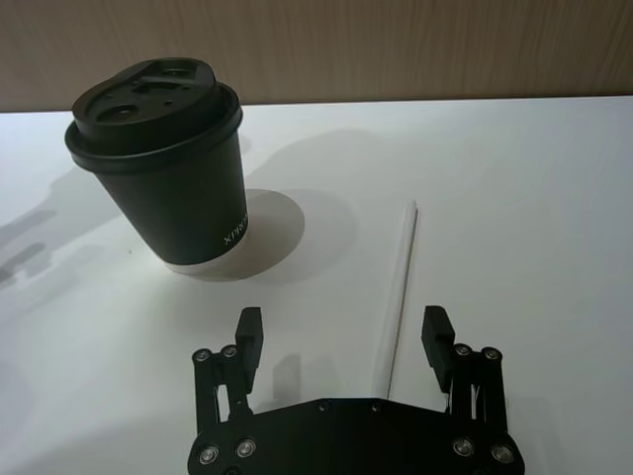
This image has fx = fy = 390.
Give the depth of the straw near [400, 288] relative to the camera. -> 23.9 centimetres
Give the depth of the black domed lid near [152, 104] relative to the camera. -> 19.1 centimetres
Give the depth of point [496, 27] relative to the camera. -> 35.2 centimetres
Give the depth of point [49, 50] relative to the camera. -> 41.9 centimetres
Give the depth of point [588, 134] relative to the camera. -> 34.9 centimetres
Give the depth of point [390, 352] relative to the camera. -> 20.7 centimetres
